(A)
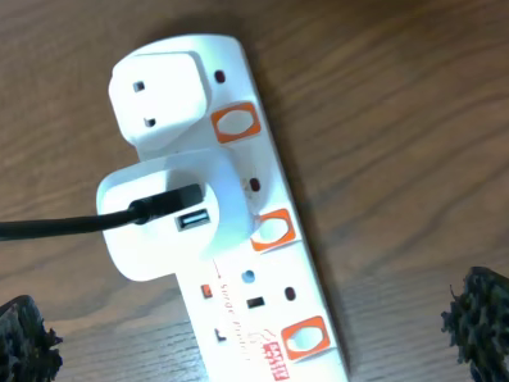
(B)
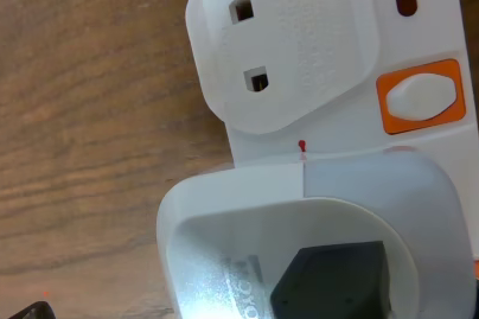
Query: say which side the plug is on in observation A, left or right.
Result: left
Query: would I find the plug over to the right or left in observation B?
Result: right
